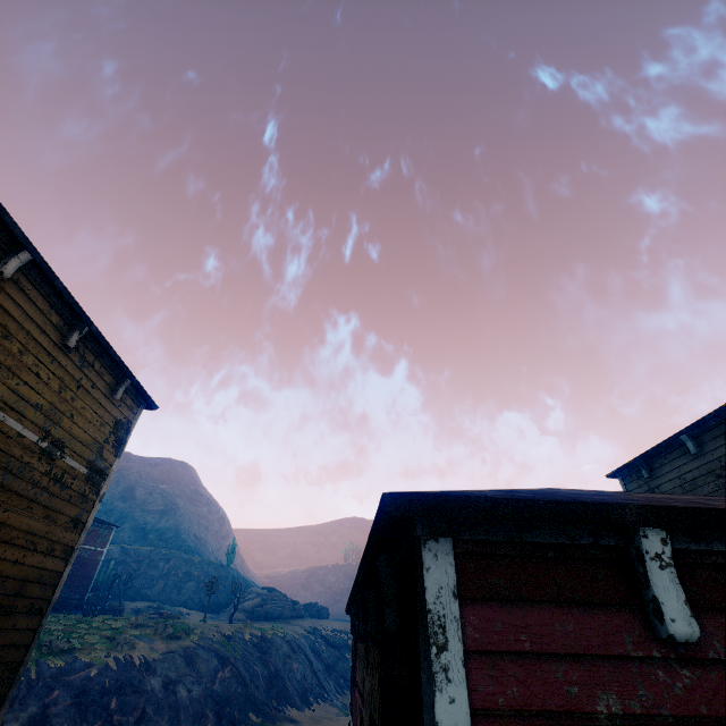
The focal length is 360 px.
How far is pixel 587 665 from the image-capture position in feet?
5.78

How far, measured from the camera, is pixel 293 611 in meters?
43.4

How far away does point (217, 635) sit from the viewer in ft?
88.0

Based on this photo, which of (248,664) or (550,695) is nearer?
(550,695)

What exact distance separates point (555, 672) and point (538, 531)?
62cm

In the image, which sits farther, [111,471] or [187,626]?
[187,626]

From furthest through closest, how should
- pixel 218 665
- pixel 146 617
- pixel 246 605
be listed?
pixel 246 605
pixel 146 617
pixel 218 665

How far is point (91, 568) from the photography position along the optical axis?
32625 millimetres

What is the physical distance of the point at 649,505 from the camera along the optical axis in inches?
77.9

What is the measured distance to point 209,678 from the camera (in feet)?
72.6

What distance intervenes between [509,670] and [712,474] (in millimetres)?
10772

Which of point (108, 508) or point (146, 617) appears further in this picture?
point (108, 508)

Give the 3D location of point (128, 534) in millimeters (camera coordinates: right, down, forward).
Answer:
(-36480, 26764, 56531)

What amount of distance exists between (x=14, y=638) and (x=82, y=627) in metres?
23.9

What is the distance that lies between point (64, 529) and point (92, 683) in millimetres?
18305

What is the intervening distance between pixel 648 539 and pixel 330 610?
268 ft

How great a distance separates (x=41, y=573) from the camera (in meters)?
6.35

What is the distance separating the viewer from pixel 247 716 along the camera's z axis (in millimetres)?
21734

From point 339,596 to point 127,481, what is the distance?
46.0m

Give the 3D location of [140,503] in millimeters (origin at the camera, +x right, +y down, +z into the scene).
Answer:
(-39300, 24700, 64000)

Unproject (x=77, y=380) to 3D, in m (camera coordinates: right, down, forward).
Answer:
(-5.43, 0.33, 6.91)

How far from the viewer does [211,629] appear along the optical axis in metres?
27.6

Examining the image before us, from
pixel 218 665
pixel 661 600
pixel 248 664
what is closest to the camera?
pixel 661 600
